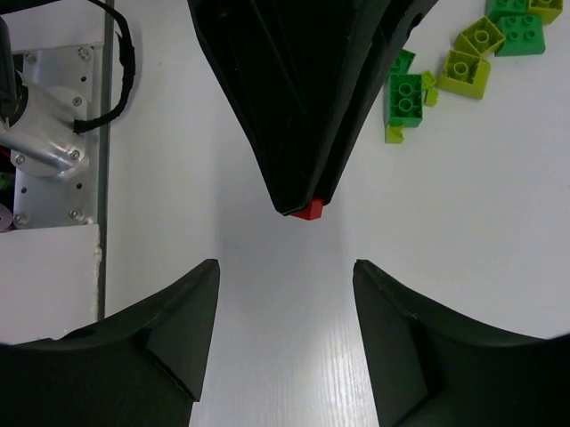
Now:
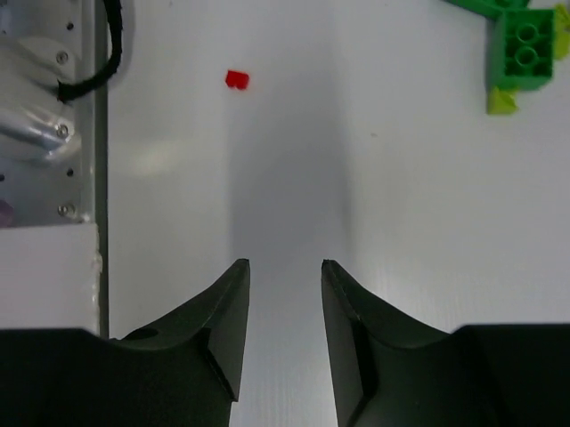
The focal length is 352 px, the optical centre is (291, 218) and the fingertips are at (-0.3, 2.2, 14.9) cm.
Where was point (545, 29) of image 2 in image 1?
[417, 87]
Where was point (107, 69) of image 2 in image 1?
[112, 113]
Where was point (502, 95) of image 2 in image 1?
[393, 130]
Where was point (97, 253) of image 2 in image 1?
[98, 246]
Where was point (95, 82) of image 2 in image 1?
[103, 120]
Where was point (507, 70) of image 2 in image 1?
[393, 114]
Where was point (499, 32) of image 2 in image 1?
[388, 88]
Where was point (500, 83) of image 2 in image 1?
[391, 122]
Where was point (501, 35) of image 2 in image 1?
[389, 90]
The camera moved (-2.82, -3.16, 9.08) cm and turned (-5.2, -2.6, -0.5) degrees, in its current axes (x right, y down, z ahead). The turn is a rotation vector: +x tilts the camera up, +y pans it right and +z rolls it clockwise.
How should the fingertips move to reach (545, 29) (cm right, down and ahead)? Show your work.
Match in image 1: (417, 87)
Lens distortion: small
Without the rotation = (417, 87) rotated by (5.2, 2.6, 0.5) degrees = (442, 48)
Shift in x = 442 - 545 = -103 px
Pixels from centre = 442 - 291 = 151 px
Depth = (focal length · move right - pixels from centre · move ahead) / shift = (352 · (-2.82) - 151 · 9.08) / (-103) = (-992.64 - 1371.08) / (-103) = -2363.72 / (-103) = 22.9 cm
Right of the camera ≈ 16.8 cm
Down from the camera ≈ -12.4 cm
From the fingertips = (right, down, depth) - fingertips = (16.8, -12.4, 22.9) - (-0.3, 2.2, 14.9) = (17.1, -14.6, 8.0) cm
Would closing now pinch that exact spot? no
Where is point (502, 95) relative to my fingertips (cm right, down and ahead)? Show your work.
Match in image 1: (393, 130)
Lens distortion: small
Without the rotation = (393, 130) rotated by (5.2, 2.6, 0.5) degrees = (415, 95)
Shift in x = 415 - 502 = -87 px
Pixels from centre = 415 - 291 = 124 px
Depth = (focal length · move right - pixels from centre · move ahead) / shift = (352 · (-2.82) - 124 · 9.08) / (-87) = (-992.64 - 1125.92) / (-87) = -2118.56 / (-87) = 24.4 cm
Right of the camera ≈ 14.9 cm
Down from the camera ≈ -8.6 cm
From the fingertips = (right, down, depth) - fingertips = (14.9, -8.6, 24.4) - (-0.3, 2.2, 14.9) = (15.2, -10.8, 9.5) cm
Would closing now pinch that exact spot? no
